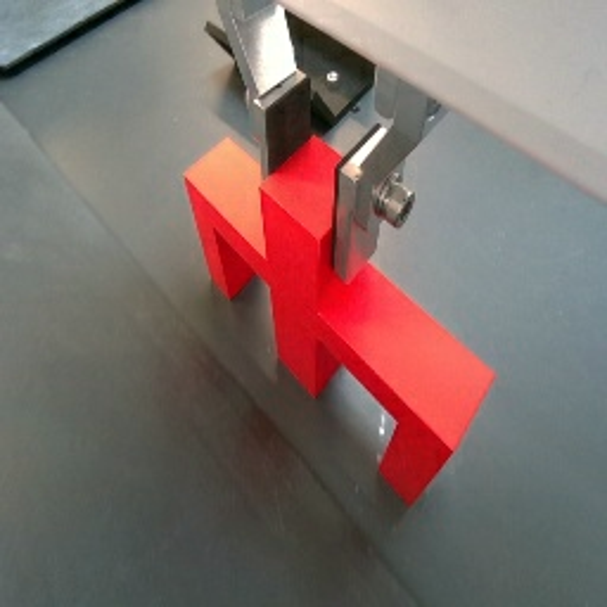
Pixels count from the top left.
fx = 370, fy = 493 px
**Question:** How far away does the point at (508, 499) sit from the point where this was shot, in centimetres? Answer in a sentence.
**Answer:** The point at (508, 499) appears at a camera distance of 18.2 centimetres.

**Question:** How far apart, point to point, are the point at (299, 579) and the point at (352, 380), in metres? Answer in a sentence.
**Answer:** Measured in 3D, the distance from the point at (299, 579) to the point at (352, 380) is 0.084 metres.

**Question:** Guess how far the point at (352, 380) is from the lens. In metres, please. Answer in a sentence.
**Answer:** The camera sees the point at (352, 380) at a depth of 0.212 metres.

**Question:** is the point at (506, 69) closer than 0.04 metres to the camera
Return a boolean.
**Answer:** false

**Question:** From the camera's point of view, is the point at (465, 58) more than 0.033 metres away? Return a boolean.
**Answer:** true

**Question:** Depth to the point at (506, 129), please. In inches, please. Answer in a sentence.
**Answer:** From the lens, the point at (506, 129) is about 2.6 inches away.

